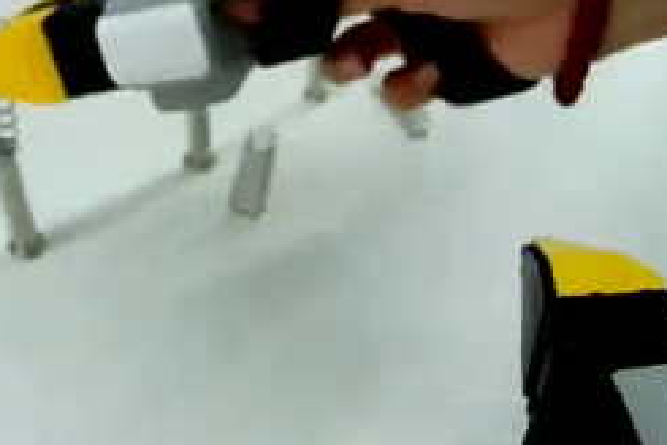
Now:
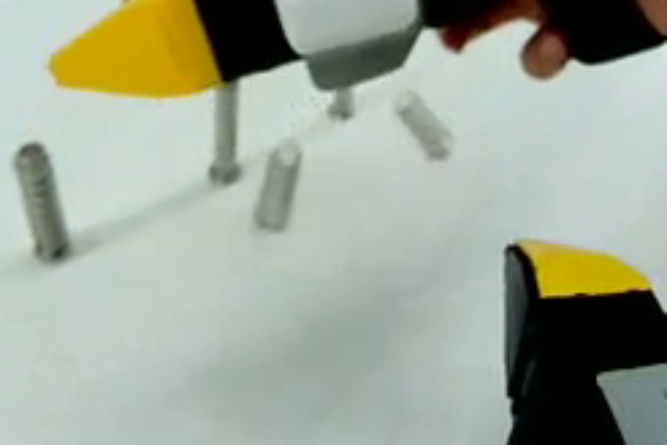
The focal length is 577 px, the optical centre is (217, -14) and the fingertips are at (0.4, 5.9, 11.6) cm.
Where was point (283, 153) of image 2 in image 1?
[257, 138]
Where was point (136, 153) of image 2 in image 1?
[107, 144]
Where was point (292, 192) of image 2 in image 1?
[269, 177]
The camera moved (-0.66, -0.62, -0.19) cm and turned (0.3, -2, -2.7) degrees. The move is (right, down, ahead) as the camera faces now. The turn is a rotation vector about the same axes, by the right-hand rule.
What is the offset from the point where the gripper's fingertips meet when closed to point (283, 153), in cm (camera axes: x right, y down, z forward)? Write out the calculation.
Match in image 1: (257, 138)
Lens distortion: small
Corrected for the turn = (257, 138) rotated by (-0.3, 2, 2.7) degrees = (270, 144)
Shift in x = 270 - 283 = -13 px
Pixels from centre = 270 - 217 = 53 px
Depth = (focal length * move right - pixels from centre * move ahead) / shift = (577 * (-0.66) - 53 * (-0.19)) / (-13) = (-380.82 - (-10.07)) / (-13) = -370.75 / (-13) = 28.5 cm
Right of the camera: about 3.4 cm
Down from the camera: about 8.5 cm
From the fingertips = (right, down, depth) - fingertips = (3.4, 8.5, 28.5) - (0.4, 5.9, 11.6) = (3.0, 2.6, 16.9) cm
If I closed now, would that point be between the fingertips? no
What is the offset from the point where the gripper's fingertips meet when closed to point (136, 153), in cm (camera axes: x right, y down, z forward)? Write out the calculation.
Match in image 1: (107, 144)
Lens distortion: too large to triangulate
Depth by eye: about 29.8 cm
Right of the camera: about -4.3 cm
Down from the camera: about 8.9 cm
From the fingertips = (right, down, depth) - fingertips = (-4.3, 8.9, 29.8) - (0.4, 5.9, 11.6) = (-4.7, 3.0, 18.2) cm
If I closed now, would that point be between the fingertips? no
